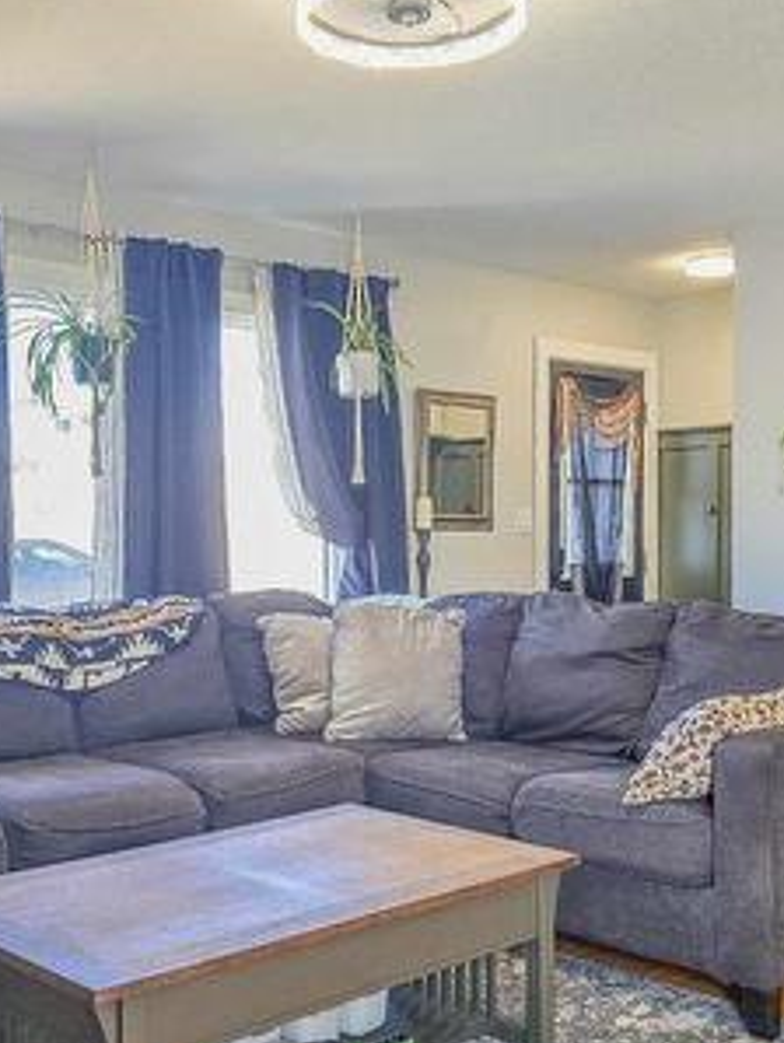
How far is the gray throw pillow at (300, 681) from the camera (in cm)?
420.3
